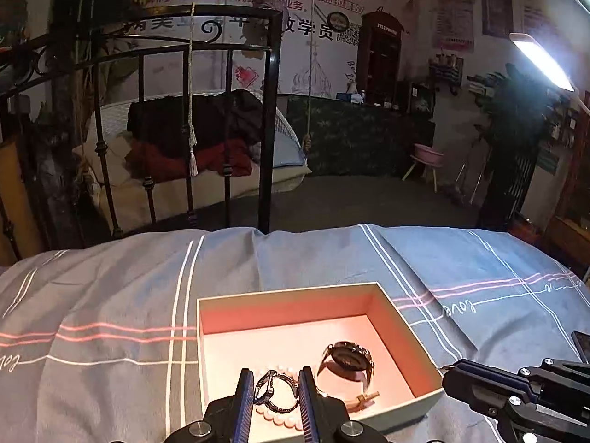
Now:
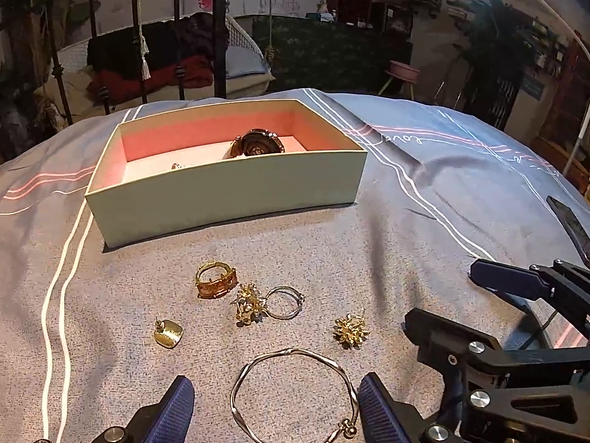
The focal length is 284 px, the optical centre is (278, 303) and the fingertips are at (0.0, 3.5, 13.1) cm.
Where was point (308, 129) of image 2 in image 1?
[384, 315]
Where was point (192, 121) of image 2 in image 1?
[275, 302]
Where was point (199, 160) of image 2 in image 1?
[285, 352]
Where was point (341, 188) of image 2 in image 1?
[420, 411]
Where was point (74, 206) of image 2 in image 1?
[155, 389]
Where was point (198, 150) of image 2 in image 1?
[279, 332]
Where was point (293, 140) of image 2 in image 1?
[367, 323]
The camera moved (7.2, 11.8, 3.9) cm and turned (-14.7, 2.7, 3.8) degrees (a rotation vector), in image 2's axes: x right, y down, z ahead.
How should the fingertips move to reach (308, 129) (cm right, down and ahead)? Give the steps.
Same point in image 1: (384, 315)
Lens distortion: too large to triangulate
Depth ≈ 25.2 cm
Right of the camera ≈ 3.2 cm
Down from the camera ≈ -18.0 cm
From the fingertips = (right, down, depth) − fingertips = (3.2, -18.0, 25.2) − (0.0, 3.5, 13.1) = (3.2, -21.5, 12.1) cm
Is that point where the fingertips would close? no
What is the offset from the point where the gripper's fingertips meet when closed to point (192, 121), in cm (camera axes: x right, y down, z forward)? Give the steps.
Same point in image 1: (275, 302)
Lens distortion: too large to triangulate
Depth ≈ 24.3 cm
Right of the camera ≈ -9.0 cm
Down from the camera ≈ -19.1 cm
From the fingertips = (right, down, depth) − fingertips = (-9.0, -19.1, 24.3) − (0.0, 3.5, 13.1) = (-9.0, -22.6, 11.2) cm
Is that point where the fingertips would close? no
